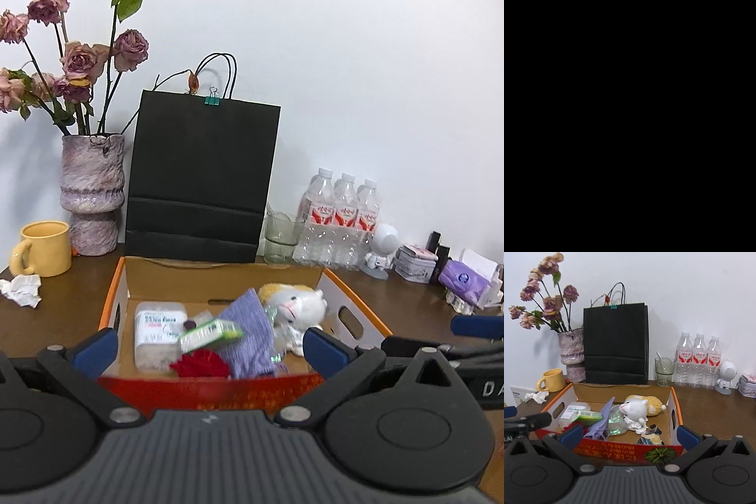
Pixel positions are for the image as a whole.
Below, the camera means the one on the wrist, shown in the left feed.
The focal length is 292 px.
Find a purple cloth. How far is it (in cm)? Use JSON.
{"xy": [249, 340], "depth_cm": 29.6}
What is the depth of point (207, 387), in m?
0.224
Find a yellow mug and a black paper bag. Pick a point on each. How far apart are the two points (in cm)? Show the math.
Yellow mug: at (43, 249), depth ≈ 43.9 cm
Black paper bag: at (201, 185), depth ≈ 51.8 cm
Gap across the image ≈ 29.3 cm
Depth gap = 51.8 − 43.9 = 7.9 cm
Distance = √(gap across the image² + depth gap²) = √(29.3² + 7.9²) = 30.3 cm
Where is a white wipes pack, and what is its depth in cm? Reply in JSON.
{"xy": [156, 325], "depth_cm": 32.2}
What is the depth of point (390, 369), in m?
0.080
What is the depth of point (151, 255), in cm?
55.9
